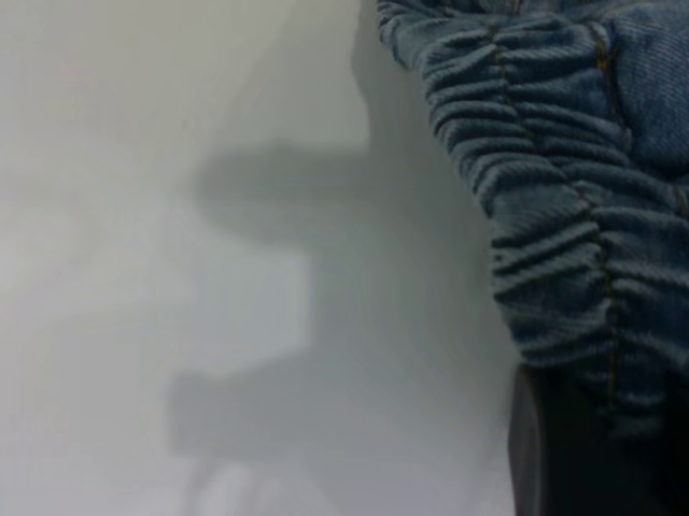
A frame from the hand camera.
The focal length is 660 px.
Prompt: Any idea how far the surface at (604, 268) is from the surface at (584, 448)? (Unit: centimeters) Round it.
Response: 4 cm

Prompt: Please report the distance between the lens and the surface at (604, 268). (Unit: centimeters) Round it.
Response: 13 cm

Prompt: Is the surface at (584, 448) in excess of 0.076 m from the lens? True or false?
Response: true

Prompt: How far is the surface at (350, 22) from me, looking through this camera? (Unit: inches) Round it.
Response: 8 in

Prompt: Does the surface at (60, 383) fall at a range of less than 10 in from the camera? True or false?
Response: true

